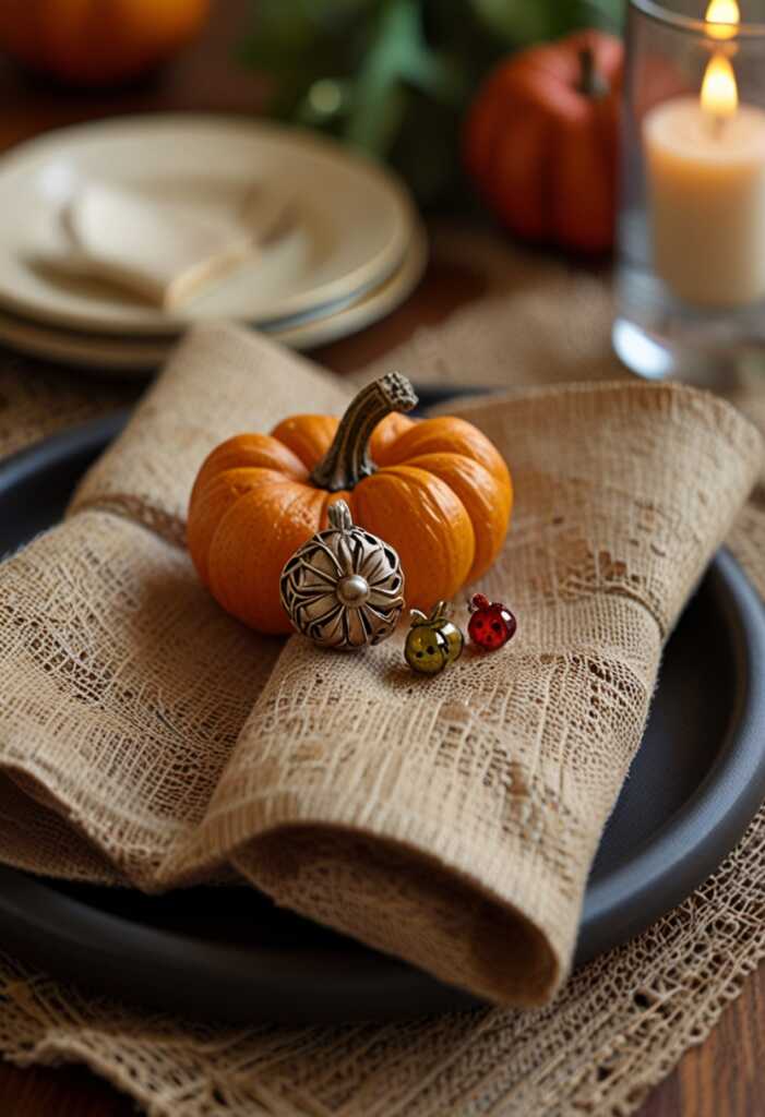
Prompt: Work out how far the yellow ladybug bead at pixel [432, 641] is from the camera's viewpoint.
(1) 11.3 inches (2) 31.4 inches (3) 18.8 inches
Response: (3)

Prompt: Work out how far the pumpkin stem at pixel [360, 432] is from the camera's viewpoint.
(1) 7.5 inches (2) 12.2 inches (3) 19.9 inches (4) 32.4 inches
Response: (3)

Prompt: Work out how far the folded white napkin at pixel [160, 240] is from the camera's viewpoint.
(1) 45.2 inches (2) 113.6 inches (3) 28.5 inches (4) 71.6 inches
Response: (3)

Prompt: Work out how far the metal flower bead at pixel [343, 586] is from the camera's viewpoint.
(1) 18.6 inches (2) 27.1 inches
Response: (1)

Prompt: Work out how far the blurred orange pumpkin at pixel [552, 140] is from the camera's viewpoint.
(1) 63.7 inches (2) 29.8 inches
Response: (2)

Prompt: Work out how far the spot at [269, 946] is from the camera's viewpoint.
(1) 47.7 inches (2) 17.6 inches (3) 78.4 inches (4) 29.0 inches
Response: (2)

